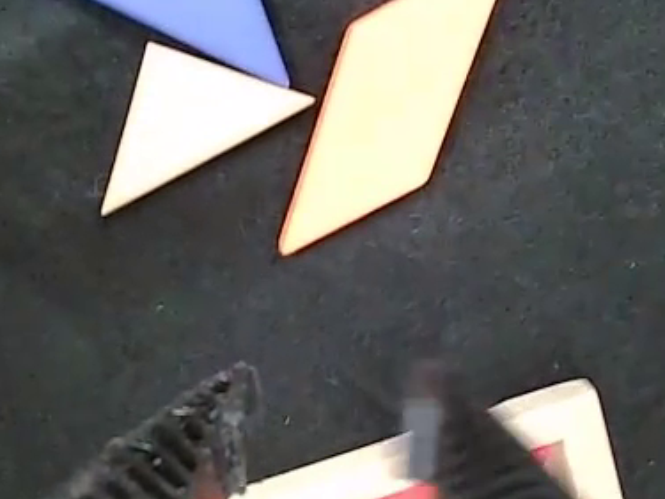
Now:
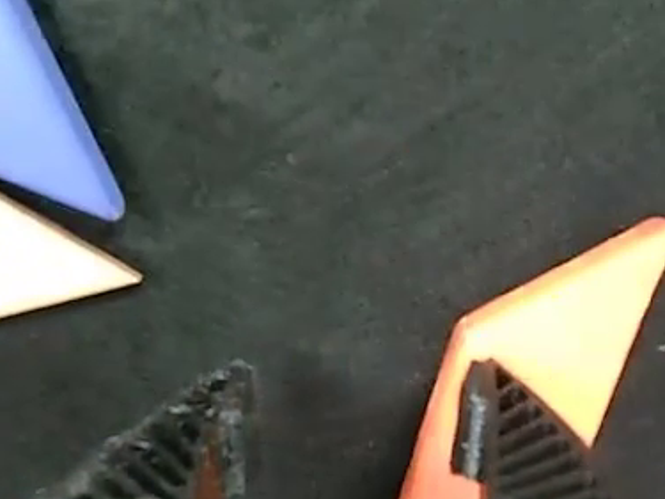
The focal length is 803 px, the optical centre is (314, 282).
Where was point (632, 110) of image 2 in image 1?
[619, 85]
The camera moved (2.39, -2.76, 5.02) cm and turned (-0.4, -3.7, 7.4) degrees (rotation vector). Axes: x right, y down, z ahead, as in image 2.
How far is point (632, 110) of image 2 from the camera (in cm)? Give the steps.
Match in image 1: (619, 85)
Lens distortion: small
Corrected for the turn = (619, 85) rotated by (0.4, 3.7, -7.4) degrees = (651, 32)
Shift in y = 32 - 110 = -78 px
Pixels from centre = 32 - 282 = -250 px
Depth = (focal length * move down - pixels from centre * move ahead) / shift = (803 * (-2.76) - (-250) * 5.02) / (-78) = (-2216.28 - (-1255)) / (-78) = -961.28 / (-78) = 12.3 cm
